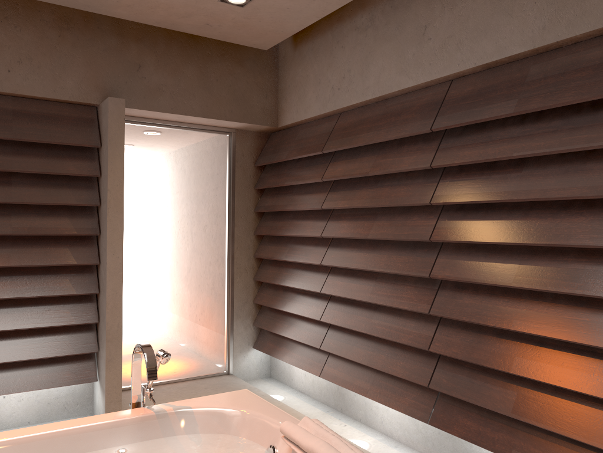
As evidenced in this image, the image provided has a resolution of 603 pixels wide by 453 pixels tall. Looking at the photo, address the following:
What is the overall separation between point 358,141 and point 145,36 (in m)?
1.68

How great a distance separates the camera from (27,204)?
3.24 meters

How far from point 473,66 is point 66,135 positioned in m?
2.45

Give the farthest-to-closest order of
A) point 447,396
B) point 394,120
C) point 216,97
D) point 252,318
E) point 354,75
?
point 252,318 → point 216,97 → point 354,75 → point 394,120 → point 447,396

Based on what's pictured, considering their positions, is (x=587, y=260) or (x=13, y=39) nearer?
(x=587, y=260)

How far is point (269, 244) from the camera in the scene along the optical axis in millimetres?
4232

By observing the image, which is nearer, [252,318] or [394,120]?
[394,120]

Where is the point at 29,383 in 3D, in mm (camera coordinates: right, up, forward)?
(-1656, -953, 3182)

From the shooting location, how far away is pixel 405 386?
2926mm

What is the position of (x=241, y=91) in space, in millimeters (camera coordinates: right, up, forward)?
(-463, 1032, 4003)

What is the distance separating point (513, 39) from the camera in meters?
2.38

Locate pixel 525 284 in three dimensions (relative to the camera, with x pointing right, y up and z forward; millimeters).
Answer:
(959, -248, 2235)

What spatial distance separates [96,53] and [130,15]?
400 millimetres

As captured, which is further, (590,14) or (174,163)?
(174,163)

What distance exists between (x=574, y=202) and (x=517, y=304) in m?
0.51

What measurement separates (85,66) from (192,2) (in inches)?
35.4

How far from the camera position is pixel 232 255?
14.0ft

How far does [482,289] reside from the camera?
2516 millimetres

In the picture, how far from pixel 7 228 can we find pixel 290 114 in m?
2.09

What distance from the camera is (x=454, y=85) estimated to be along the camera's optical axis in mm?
2745

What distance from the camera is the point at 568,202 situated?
2.18 m

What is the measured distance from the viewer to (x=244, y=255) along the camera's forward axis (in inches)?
170

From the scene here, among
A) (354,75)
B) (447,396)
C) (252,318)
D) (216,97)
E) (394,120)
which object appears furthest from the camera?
(252,318)
